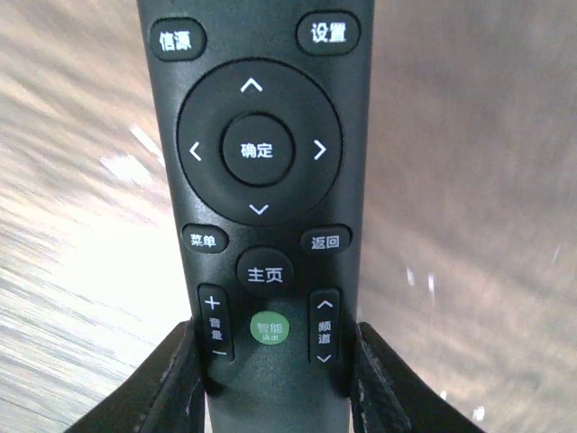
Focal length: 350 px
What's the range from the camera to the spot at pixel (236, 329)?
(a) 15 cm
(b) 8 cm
(b)
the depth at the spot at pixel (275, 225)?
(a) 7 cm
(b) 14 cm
(a)
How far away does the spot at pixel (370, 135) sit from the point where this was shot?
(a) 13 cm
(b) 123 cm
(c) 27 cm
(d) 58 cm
(a)
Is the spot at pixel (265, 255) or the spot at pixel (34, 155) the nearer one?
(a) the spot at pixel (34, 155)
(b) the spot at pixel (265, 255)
(b)
